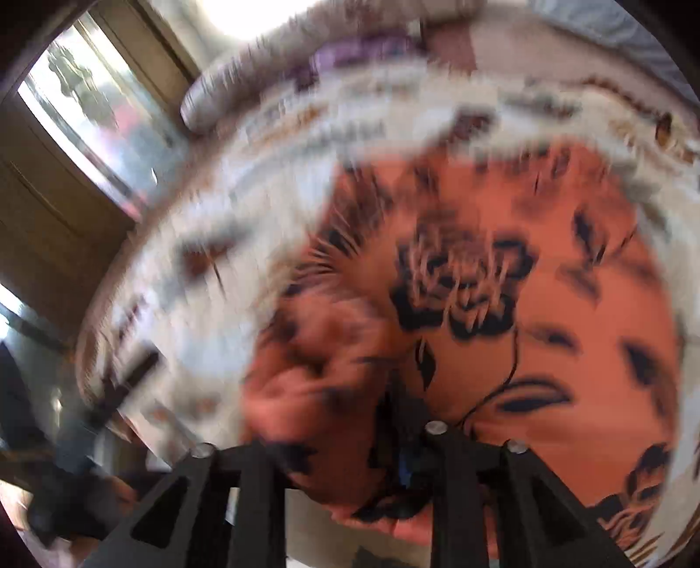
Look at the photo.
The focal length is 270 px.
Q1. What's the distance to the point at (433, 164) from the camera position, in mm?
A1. Approximately 169 mm.

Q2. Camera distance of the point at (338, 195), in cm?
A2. That's 17.4 cm.

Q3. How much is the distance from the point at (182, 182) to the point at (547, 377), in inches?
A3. Roughly 25.0 in in a straight line.

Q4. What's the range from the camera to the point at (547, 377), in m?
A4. I'd estimate 0.090 m.

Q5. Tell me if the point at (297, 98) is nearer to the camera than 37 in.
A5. yes

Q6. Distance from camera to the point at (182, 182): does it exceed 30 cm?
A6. yes

